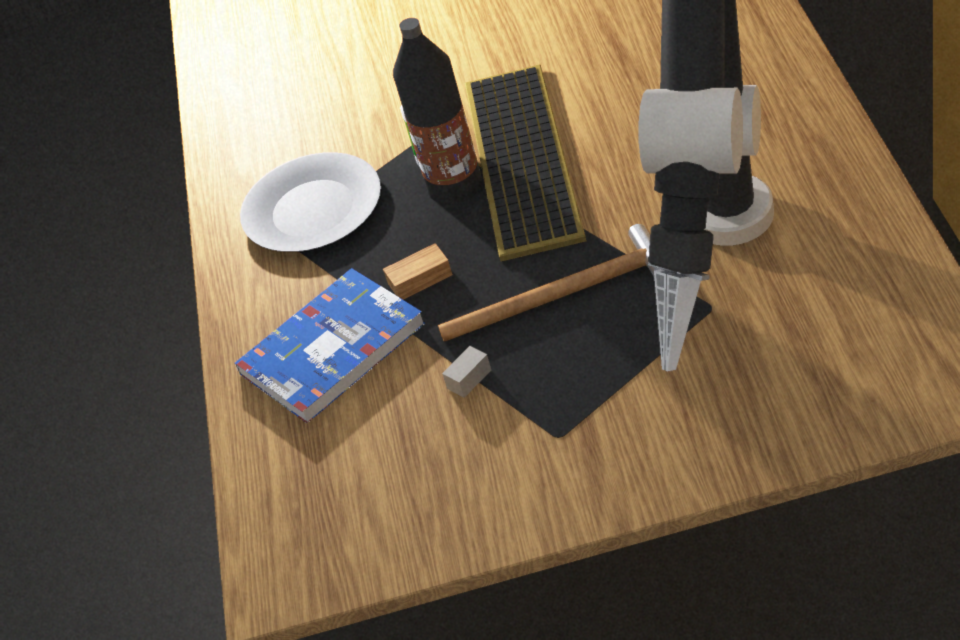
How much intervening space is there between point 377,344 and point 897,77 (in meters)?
2.011

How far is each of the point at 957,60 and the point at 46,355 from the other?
6.956 ft

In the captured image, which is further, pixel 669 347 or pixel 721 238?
pixel 721 238

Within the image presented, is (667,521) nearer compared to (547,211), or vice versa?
(667,521)

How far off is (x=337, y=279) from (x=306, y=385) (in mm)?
235

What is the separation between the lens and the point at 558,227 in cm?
236.4

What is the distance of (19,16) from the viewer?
4699 millimetres

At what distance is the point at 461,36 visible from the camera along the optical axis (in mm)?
2775

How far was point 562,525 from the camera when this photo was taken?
2.009 m

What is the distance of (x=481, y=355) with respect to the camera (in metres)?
2.193

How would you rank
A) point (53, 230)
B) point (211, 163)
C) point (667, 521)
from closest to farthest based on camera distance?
point (667, 521) → point (211, 163) → point (53, 230)

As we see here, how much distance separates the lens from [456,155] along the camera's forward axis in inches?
94.87

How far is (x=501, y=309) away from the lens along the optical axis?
2260mm

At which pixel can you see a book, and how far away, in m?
(329,344), 2.278 m

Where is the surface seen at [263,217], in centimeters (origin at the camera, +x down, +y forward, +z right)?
(-16.2, 252.8, -34.3)

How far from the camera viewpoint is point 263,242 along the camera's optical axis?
2.472 metres

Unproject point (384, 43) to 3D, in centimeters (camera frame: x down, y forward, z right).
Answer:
(-48.6, 280.7, -16.8)

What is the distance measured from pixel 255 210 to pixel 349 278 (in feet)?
0.862
